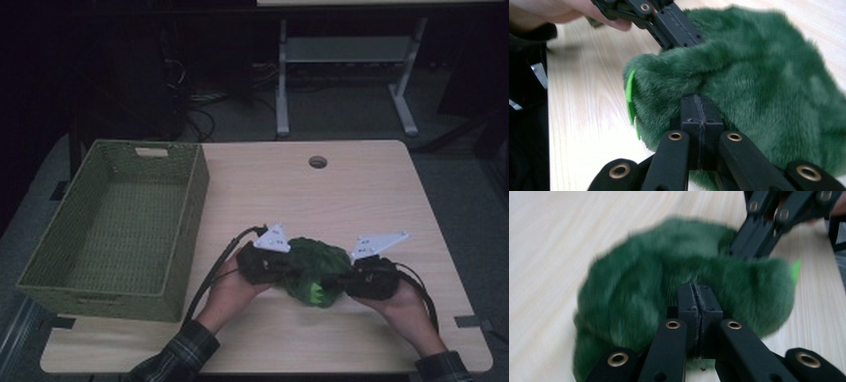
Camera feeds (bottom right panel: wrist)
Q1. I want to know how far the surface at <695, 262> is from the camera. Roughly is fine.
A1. It's 10 centimeters away.

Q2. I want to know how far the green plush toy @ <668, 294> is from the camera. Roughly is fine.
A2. It's 10 centimeters away.

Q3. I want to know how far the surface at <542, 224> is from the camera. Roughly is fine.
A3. It's 22 centimeters away.

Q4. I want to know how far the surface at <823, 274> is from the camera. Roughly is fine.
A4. It's 21 centimeters away.

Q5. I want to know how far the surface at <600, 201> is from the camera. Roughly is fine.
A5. It's 26 centimeters away.

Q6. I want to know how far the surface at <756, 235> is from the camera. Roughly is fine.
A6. It's 12 centimeters away.

